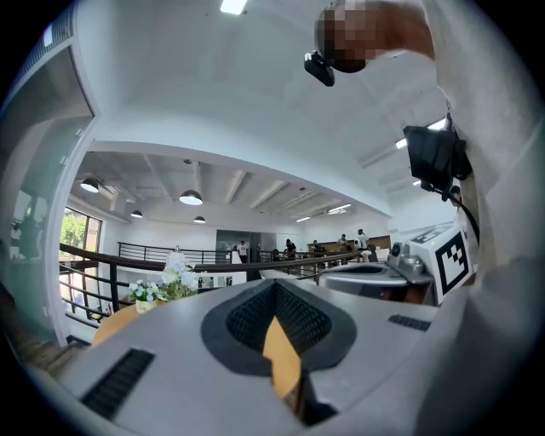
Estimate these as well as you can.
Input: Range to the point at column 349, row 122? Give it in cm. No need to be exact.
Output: It's about 201 cm away.
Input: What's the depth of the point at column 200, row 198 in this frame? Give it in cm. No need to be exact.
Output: It's about 248 cm away.
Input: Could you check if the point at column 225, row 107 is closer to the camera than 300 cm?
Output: yes
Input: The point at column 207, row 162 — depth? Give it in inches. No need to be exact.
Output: Around 51 in.
